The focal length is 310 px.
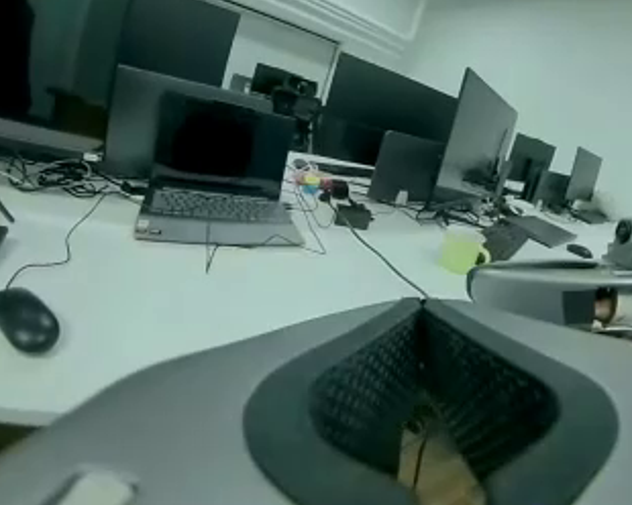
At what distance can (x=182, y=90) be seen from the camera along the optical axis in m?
0.631

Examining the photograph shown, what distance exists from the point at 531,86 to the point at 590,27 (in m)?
0.780

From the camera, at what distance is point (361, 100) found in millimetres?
957

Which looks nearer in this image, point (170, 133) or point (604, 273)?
point (604, 273)

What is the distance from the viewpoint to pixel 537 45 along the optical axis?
1.826 metres

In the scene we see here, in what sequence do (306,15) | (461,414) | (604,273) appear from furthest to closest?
(306,15) → (604,273) → (461,414)

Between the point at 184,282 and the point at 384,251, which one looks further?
the point at 384,251

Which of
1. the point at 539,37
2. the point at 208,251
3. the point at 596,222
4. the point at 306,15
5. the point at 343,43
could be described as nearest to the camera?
the point at 208,251

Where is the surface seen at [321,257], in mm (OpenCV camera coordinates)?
(9, 10, 623)

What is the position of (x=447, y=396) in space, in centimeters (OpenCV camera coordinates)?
(3.9, 4.9, 9.6)

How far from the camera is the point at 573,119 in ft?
5.613

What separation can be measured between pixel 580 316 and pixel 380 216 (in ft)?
2.574

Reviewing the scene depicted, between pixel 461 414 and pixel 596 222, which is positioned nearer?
pixel 461 414

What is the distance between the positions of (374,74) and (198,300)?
87.8cm

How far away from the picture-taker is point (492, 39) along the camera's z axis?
2191 mm

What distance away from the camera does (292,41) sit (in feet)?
10.047

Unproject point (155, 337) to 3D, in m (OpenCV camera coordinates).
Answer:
(-0.186, 0.103, 0.375)

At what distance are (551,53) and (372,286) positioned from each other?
281.1cm

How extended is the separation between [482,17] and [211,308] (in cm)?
354.2

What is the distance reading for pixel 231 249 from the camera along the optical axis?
0.580m

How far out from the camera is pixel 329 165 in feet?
4.148

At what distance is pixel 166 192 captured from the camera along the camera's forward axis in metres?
0.678

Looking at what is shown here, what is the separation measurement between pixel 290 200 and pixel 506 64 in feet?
8.987
